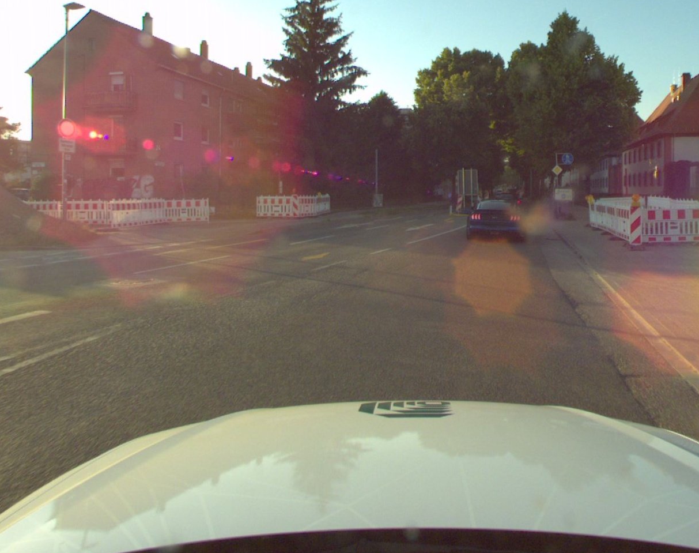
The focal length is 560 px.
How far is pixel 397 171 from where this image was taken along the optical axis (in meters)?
62.7

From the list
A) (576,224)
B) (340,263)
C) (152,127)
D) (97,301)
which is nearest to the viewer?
(97,301)

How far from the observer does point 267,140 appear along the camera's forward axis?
168ft

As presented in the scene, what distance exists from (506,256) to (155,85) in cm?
2947

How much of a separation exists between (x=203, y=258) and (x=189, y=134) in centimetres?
2888

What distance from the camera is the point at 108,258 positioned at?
1372 centimetres

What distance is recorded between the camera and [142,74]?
3522cm

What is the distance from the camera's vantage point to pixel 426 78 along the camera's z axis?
62.0 m

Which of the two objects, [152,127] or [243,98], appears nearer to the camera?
[152,127]

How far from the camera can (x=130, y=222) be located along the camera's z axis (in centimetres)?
2195

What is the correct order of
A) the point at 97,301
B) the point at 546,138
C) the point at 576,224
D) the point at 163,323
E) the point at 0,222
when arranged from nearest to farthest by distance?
the point at 163,323 → the point at 97,301 → the point at 0,222 → the point at 576,224 → the point at 546,138

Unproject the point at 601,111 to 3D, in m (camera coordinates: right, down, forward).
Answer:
(12.79, -8.17, 26.50)

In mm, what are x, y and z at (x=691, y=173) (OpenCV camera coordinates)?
(29633, -8630, 45245)

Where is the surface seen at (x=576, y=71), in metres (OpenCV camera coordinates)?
(11.66, -10.30, 26.59)

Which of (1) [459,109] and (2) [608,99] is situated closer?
(2) [608,99]

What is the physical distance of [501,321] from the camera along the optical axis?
22.4ft

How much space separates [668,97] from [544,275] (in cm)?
7199

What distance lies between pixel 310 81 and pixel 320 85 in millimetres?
4145

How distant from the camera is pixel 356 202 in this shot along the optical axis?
4089 cm

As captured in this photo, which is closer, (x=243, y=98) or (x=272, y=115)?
(x=272, y=115)

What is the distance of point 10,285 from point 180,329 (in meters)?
5.01

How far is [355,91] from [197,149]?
13.1 m

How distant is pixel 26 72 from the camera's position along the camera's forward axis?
123 feet
